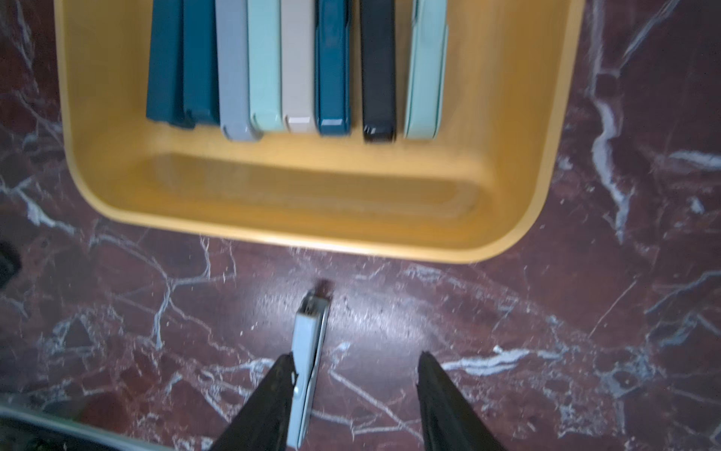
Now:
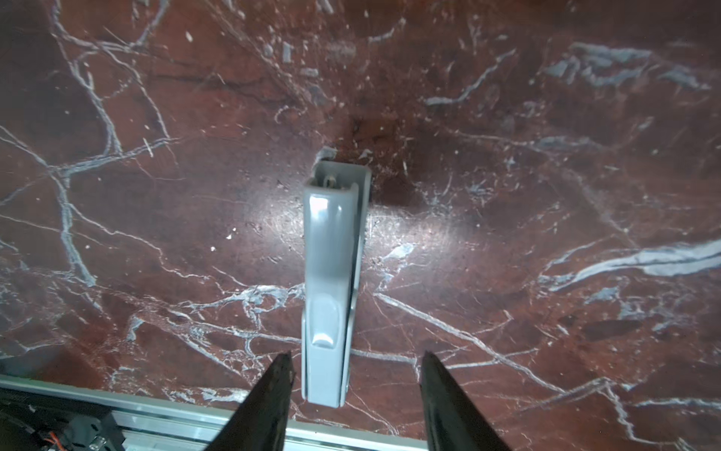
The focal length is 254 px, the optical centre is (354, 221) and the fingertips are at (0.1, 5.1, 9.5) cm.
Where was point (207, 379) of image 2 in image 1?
[209, 430]
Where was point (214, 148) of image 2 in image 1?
[256, 282]
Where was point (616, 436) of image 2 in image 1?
out of view
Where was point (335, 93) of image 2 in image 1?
[316, 268]
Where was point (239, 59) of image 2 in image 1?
[277, 248]
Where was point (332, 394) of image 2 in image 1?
[295, 437]
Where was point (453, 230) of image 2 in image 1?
[369, 337]
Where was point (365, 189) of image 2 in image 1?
[324, 313]
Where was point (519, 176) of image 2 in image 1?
[398, 314]
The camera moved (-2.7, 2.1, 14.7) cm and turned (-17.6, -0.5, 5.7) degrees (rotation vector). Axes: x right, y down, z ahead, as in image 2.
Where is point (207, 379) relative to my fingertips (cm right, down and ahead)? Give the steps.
Match in image 1: (209, 430)
Lens distortion: small, but non-square pixels can throw off triangulation
Depth: about 21.2 cm
Right of the camera: about -12.3 cm
Down from the camera: about 12.3 cm
Offset = (right, down, depth) - fingertips = (-12.3, 12.3, 21.2) - (0.1, 5.1, 9.5) = (-12.4, 7.2, 11.7) cm
Is that point where the fingertips would close? no
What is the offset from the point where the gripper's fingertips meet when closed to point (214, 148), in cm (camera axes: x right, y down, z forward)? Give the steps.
Match in image 1: (256, 282)
Lens distortion: small, but non-square pixels can throw off triangulation
Depth: about 13.1 cm
Right of the camera: about -7.2 cm
Down from the camera: about -3.5 cm
Offset = (right, down, depth) - fingertips = (-7.2, -3.5, 13.1) - (0.1, 5.1, 9.5) = (-7.3, -8.6, 3.6) cm
Is that point where the fingertips would close? no
